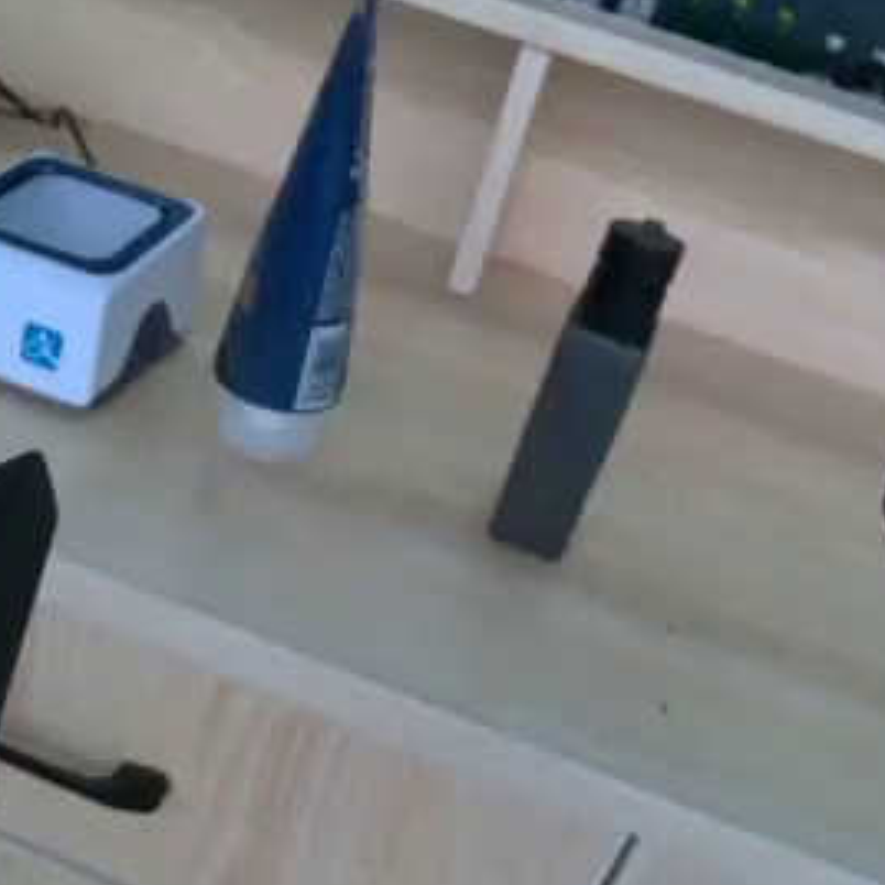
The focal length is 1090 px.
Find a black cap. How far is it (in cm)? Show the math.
Pixel: (642, 249)
Endpoints: (610, 334), (653, 219)
Apparent size = sqrt((653 - 610)**2 + (334 - 219)**2) = 123 px
Actual size ~ 4.8 cm
Depth = focal length * actual size / apparent size = 1090 * 4.8 / 123 = 42.5 cm
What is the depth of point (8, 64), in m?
0.81
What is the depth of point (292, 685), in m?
0.37
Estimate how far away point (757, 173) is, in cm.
68.1
